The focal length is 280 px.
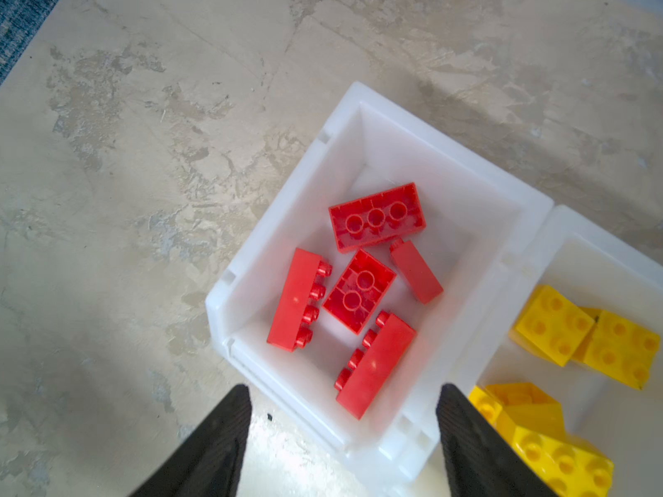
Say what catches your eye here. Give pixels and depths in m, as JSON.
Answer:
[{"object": "yellow studded bricks", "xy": [554, 459], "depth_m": 0.138}]

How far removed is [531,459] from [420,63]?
0.881 feet

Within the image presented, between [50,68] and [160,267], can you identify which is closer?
[160,267]

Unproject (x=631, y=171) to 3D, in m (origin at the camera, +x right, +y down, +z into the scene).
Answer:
(0.224, -0.054, 0.196)

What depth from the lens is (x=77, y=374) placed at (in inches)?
9.97

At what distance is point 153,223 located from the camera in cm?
25.9

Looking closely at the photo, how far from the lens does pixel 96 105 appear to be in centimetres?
28.4

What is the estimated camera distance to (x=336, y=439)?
0.17m

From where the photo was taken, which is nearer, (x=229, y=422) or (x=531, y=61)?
(x=229, y=422)

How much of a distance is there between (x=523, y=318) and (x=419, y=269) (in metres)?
0.07

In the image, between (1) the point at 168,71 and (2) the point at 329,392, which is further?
(1) the point at 168,71

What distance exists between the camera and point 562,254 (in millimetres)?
146

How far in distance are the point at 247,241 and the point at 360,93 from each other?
0.327 feet

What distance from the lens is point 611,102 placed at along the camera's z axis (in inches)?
8.02

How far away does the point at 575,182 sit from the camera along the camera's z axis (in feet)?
0.66

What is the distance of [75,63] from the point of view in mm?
295

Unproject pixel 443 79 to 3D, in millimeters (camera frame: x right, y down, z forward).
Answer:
(95, -133, 229)

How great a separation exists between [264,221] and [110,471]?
9.67 inches
